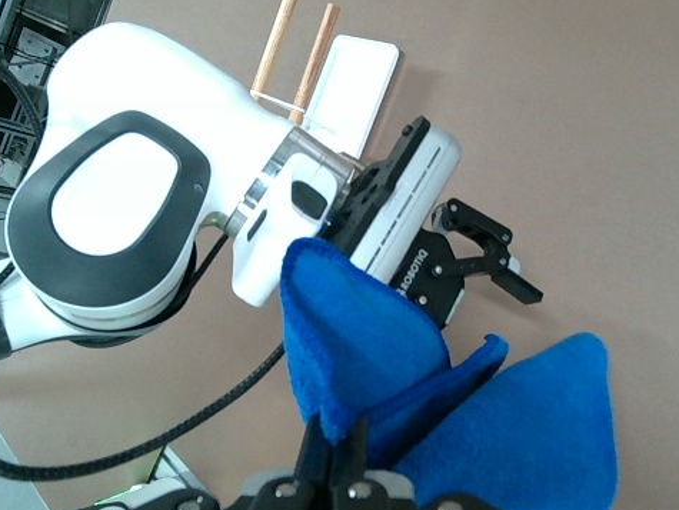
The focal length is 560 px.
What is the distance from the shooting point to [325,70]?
75.1cm

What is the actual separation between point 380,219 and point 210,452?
594 mm

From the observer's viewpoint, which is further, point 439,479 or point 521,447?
point 521,447

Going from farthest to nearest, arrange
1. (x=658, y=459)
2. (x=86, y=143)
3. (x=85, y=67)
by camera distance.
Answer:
(x=658, y=459), (x=85, y=67), (x=86, y=143)

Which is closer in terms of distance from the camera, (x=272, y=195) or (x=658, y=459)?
(x=272, y=195)

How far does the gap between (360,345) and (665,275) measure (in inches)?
16.22

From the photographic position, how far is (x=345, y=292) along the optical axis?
197 mm

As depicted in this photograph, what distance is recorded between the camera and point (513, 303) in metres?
0.559

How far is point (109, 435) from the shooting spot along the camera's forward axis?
36.42 inches

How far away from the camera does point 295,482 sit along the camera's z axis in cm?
12.1

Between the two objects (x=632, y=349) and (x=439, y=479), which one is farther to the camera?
(x=632, y=349)

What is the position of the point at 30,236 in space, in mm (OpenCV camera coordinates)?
(-163, -10, 303)

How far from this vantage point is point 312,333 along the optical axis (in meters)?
0.173

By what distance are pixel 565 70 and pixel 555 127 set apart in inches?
2.43

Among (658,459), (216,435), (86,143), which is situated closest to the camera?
(86,143)

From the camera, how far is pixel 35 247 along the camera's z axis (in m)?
0.302

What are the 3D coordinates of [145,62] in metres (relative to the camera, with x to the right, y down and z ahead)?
(-0.116, -0.115, 0.336)

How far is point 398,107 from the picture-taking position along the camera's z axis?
67.8 centimetres

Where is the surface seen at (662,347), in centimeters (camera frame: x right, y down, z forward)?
(28.7, 8.3, 47.2)

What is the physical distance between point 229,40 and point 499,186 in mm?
532

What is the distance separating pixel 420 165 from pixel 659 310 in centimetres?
30.9

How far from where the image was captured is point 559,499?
20.1 centimetres

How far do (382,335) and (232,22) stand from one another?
825mm
